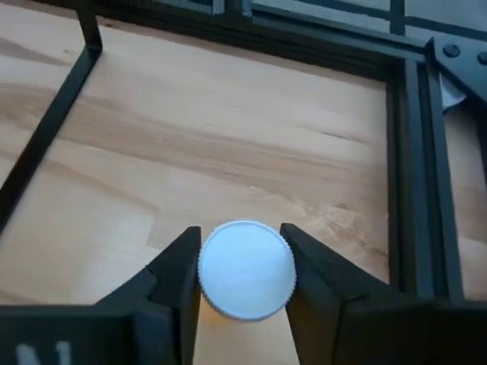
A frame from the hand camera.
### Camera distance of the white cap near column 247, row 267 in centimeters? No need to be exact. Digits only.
8

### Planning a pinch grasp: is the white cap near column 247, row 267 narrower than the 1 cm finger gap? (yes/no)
No.

